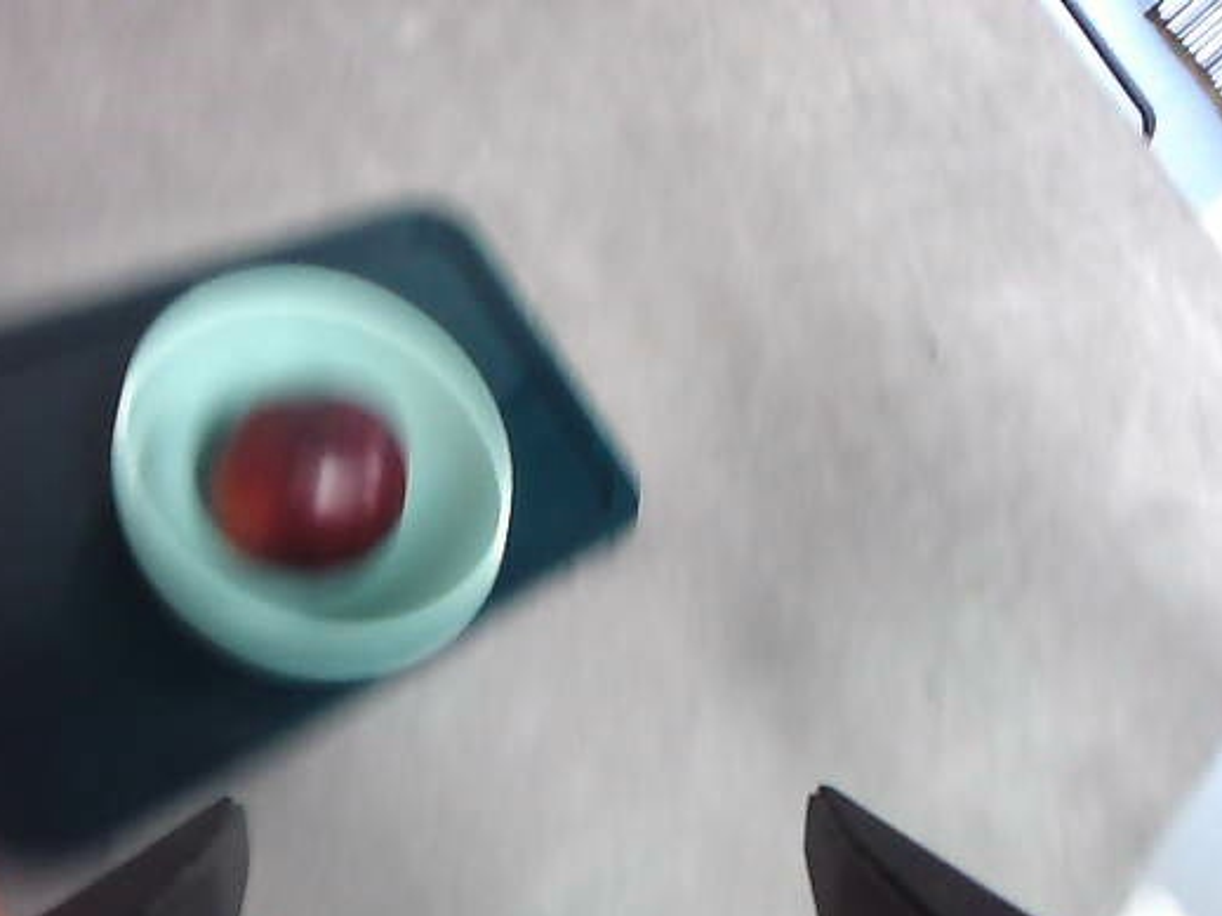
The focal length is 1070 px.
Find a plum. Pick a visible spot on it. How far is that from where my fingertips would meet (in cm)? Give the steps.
Where the fingertips would meet: at (539, 823), depth ≈ 12.3 cm
Plum: at (309, 481), depth ≈ 32.7 cm
Ahead = object depth - fingertip depth = 32.7 - 12.3 = 20.4 cm
Right of the fingertips ≈ -6.9 cm
Down from the fingertips ≈ -5.6 cm
Total distance = √(ahead² + right² + down²) = √(20.4² + (-6.9)² + (-5.6)²) = 22.3 cm
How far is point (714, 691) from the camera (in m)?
0.43
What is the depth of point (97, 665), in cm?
32.7
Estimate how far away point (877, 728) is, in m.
0.46
